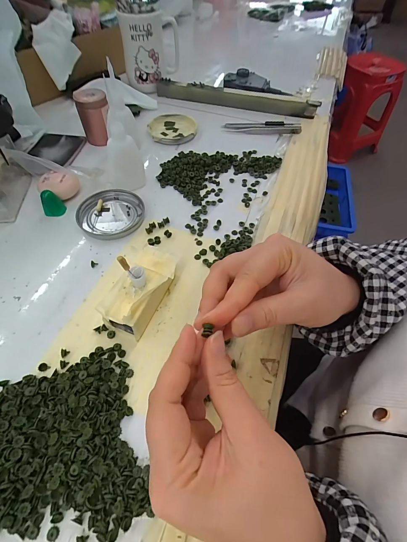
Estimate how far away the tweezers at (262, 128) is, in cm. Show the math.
Opposite edges: (222, 125), (301, 128)
Real span across the line of sight: about 13.3 cm
Span in the image = sqrt((301 - 222)^2 + (128 - 125)^2) = 79 px
Focal length: about 270 px
Depth = focal length * real span / span in the image = 270 * 13.3 / 79 = 45.5 cm
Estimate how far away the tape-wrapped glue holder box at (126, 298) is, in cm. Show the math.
Opposite edges: (155, 249), (116, 329)
Real span across the line of sight: about 8.0 cm
Span in the image = sqrt((155 - 116)^2 + (329 - 249)^2) = 89 px
Depth = focal length * real span / span in the image = 270 * 8.0 / 89 = 24.3 cm
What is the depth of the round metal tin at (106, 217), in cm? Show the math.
Opposite edges: (75, 214), (144, 213)
Real span across the line of sight: about 8.5 cm
Span in the image = sqrt((144 - 75)^2 + (214 - 213)^2) = 69 px
Depth = focal length * real span / span in the image = 270 * 8.5 / 69 = 33.3 cm
